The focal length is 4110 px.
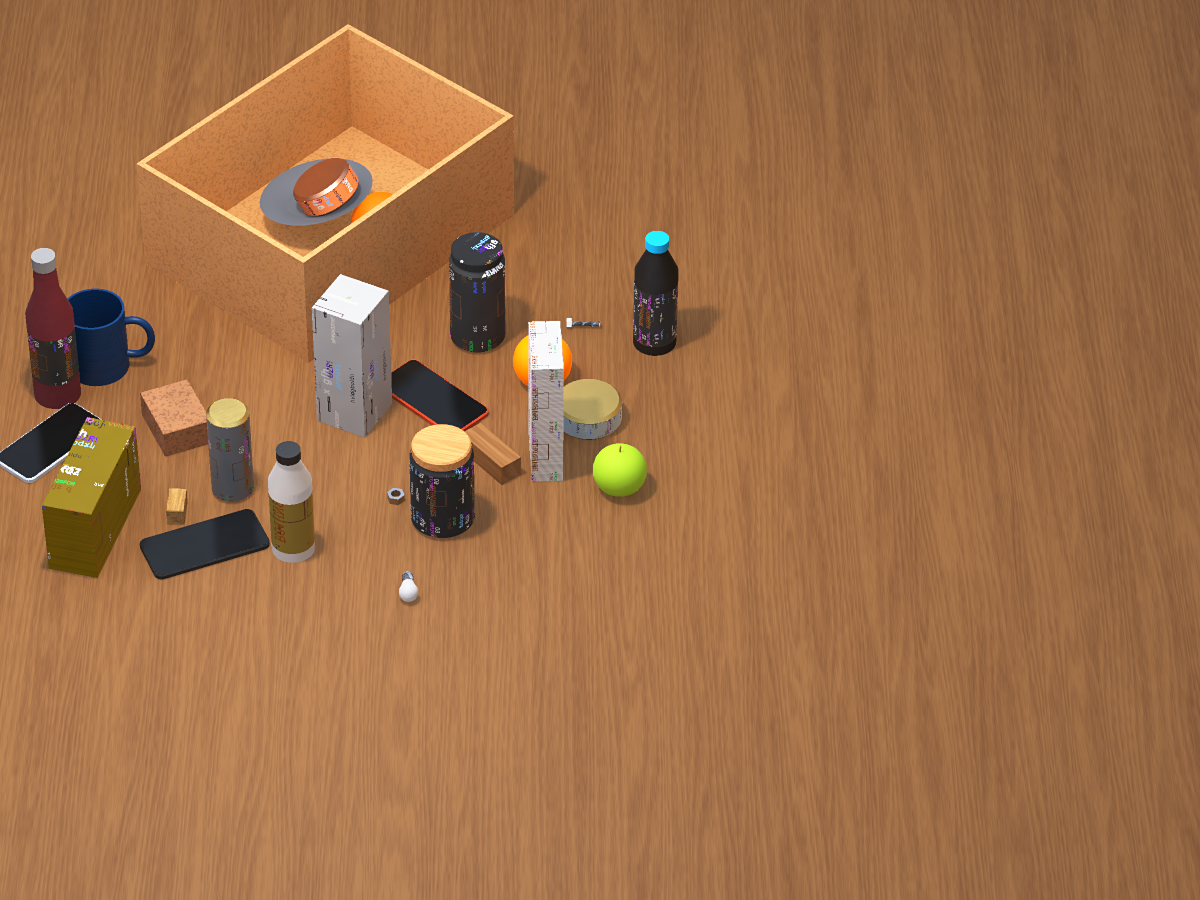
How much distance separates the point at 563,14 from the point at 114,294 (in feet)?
3.059

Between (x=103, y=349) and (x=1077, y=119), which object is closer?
(x=103, y=349)

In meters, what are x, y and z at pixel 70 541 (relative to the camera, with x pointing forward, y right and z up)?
(4.988, -0.643, -0.111)

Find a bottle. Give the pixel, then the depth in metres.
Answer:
[291,505], 4.978 metres

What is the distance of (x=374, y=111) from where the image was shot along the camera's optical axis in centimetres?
561.5

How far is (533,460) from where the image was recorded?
5129 millimetres

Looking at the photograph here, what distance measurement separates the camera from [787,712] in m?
4.869

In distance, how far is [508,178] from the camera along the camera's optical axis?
548.4 cm

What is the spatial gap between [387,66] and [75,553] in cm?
91.0

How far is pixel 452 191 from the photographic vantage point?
17.688 feet

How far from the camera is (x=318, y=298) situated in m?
5.262

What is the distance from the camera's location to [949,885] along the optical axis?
15.337 ft

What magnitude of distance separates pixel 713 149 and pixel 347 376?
2.475ft

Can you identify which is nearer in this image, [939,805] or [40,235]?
[939,805]

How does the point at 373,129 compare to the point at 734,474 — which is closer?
the point at 734,474

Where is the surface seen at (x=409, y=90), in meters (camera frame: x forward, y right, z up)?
(5.535, -0.257, 0.484)

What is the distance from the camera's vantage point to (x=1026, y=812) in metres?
4.757

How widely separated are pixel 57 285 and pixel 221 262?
271mm
